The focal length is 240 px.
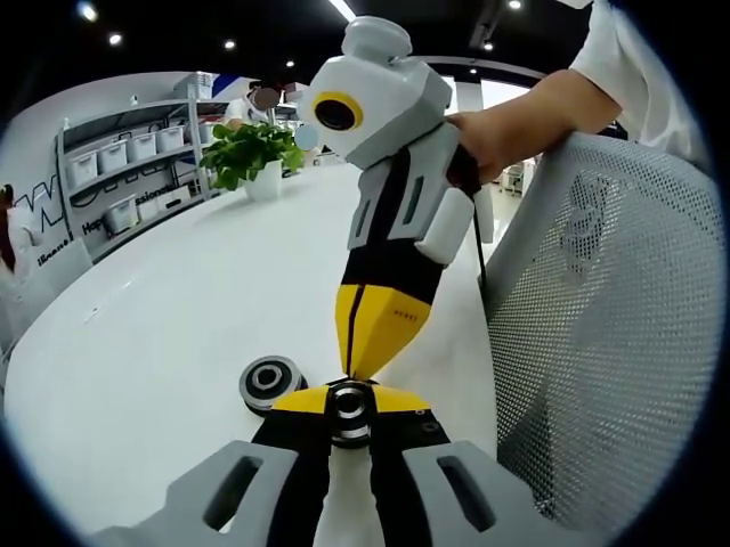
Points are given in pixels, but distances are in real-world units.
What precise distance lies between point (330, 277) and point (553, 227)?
0.24 meters

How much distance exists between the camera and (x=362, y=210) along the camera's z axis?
148 millimetres

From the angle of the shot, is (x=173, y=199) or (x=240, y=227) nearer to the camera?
(x=240, y=227)

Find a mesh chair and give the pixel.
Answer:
(593, 320)

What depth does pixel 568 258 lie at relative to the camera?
14.2 cm

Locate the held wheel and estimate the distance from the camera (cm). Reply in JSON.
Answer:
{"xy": [351, 408], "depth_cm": 12.0}

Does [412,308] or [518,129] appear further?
[518,129]

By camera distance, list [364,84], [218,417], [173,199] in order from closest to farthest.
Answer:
[364,84], [218,417], [173,199]

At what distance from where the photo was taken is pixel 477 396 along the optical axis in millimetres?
130

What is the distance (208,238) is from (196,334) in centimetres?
35.6

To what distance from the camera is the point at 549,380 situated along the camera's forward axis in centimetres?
11.8

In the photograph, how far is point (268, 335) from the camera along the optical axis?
7.70 inches

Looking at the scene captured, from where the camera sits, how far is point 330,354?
17.5 centimetres

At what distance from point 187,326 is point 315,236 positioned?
0.24 meters

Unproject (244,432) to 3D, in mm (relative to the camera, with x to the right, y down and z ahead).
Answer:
(-74, 98, 117)

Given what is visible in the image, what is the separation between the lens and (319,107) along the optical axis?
0.10 meters

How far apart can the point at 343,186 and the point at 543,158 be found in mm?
673

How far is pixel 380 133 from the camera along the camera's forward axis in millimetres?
113

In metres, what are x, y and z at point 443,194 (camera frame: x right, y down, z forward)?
(0.034, -0.035, 0.093)
